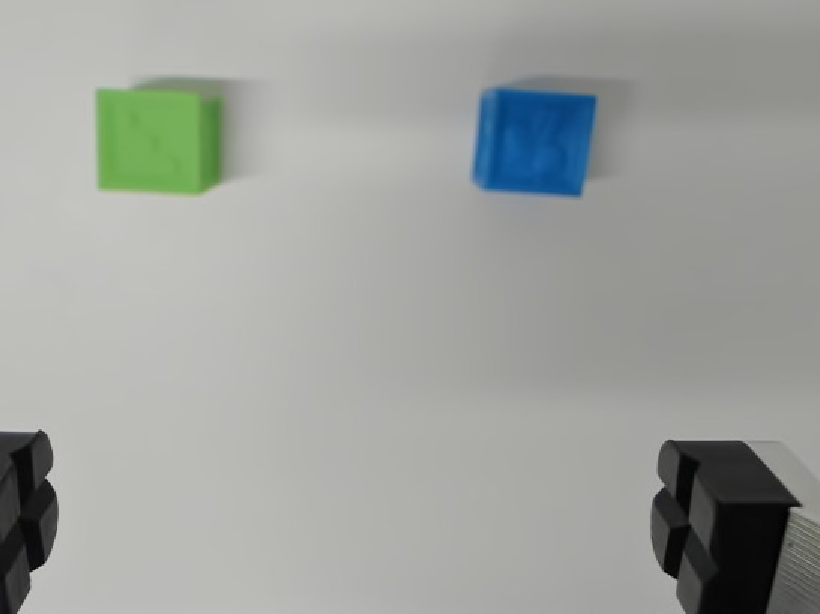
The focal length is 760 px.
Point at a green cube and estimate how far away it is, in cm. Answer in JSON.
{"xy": [155, 141], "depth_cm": 40.9}
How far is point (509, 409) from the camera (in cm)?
48.8
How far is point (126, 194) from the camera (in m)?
0.463
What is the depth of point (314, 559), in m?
0.507
